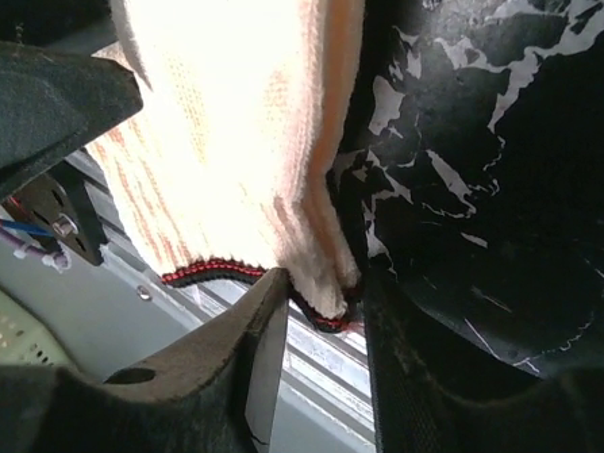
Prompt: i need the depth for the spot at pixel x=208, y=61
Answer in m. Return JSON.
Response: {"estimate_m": 0.117}

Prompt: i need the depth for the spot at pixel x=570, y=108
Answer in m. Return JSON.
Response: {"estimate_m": 0.083}

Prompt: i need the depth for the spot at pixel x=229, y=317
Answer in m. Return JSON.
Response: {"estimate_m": 0.104}

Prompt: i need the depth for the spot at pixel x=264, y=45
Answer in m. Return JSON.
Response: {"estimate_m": 0.103}

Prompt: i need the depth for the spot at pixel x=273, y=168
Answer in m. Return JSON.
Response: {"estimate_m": 0.123}

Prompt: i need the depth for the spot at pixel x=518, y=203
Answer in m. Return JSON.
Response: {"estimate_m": 0.102}

